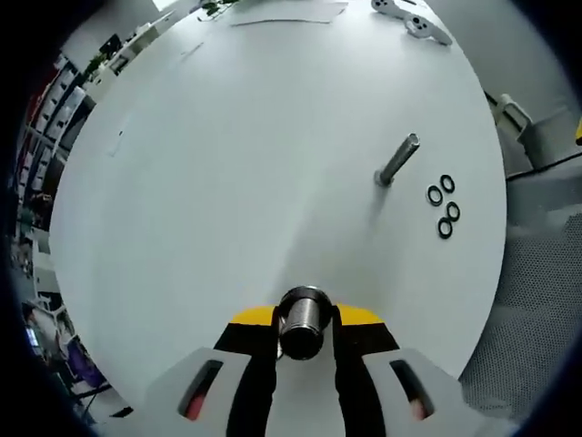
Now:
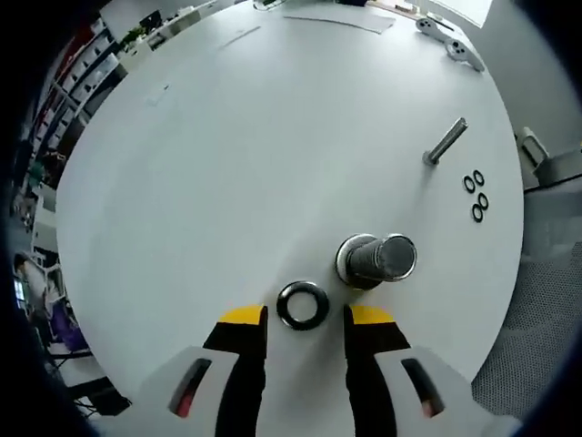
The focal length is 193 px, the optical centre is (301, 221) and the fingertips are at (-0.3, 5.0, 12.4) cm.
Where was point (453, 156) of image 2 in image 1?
[413, 166]
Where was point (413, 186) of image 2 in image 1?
[366, 212]
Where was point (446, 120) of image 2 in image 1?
[410, 114]
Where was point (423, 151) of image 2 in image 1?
[374, 170]
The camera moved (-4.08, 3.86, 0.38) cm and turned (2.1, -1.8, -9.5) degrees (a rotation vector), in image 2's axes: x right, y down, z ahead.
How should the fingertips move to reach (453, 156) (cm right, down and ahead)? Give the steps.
Same point in image 1: (413, 166)
Lens distortion: too large to triangulate
Depth ≈ 14.8 cm
Right of the camera ≈ 16.0 cm
Down from the camera ≈ -6.9 cm
From the fingertips = (right, down, depth) - fingertips = (16.0, -6.9, 14.8) - (-0.3, 5.0, 12.4) = (16.3, -11.9, 2.4) cm
Between the fingers? no
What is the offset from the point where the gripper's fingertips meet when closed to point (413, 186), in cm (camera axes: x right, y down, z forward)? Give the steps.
Same point in image 1: (366, 212)
Lens distortion: too large to triangulate
Depth ≈ 14.3 cm
Right of the camera ≈ 9.5 cm
Down from the camera ≈ -3.0 cm
From the fingertips = (right, down, depth) - fingertips = (9.5, -3.0, 14.3) - (-0.3, 5.0, 12.4) = (9.8, -8.0, 1.9) cm
Between the fingers? no
